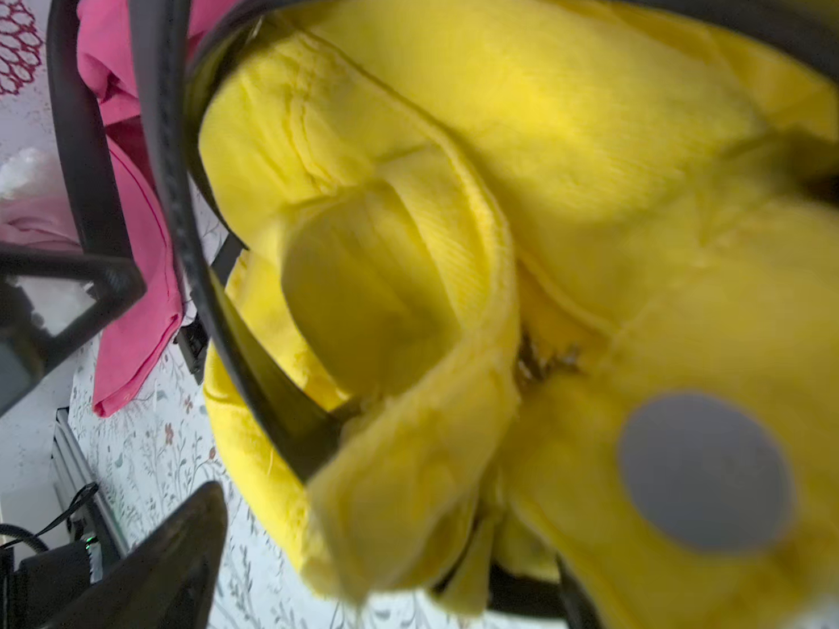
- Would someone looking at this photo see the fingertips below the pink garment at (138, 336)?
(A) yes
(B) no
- A
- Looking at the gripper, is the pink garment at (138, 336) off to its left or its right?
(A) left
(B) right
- A
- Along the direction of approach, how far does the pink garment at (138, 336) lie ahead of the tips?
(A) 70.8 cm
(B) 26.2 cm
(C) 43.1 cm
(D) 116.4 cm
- B
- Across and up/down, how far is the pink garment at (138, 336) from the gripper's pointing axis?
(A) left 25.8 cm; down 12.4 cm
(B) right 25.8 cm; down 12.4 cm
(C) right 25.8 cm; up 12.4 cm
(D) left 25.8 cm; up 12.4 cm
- A
